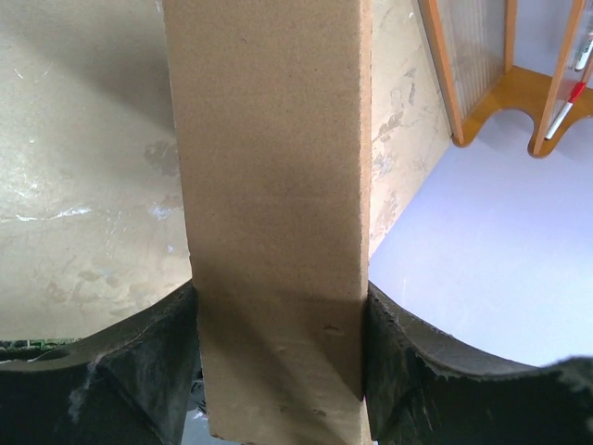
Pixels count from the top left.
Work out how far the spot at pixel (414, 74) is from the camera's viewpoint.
508 mm
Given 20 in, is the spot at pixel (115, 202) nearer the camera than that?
yep
